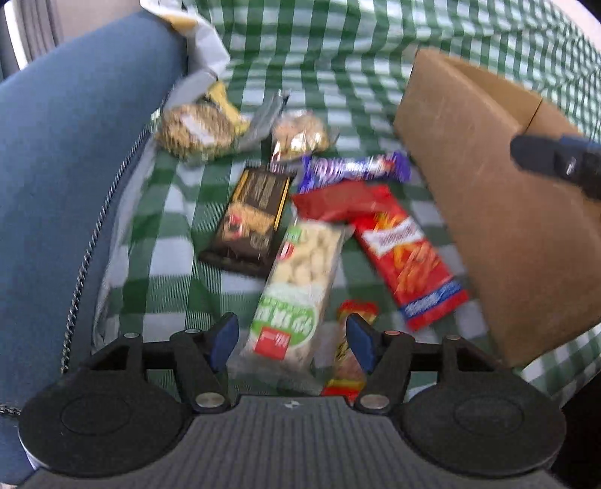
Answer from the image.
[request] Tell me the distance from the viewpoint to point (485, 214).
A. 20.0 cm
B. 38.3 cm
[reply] A
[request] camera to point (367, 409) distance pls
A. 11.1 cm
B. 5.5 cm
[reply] B
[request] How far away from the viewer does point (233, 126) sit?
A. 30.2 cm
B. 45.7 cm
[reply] A
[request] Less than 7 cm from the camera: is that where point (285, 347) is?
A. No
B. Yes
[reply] A
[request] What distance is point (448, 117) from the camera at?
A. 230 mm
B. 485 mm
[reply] A
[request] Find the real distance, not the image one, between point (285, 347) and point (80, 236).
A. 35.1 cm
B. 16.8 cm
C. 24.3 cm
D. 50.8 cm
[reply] B
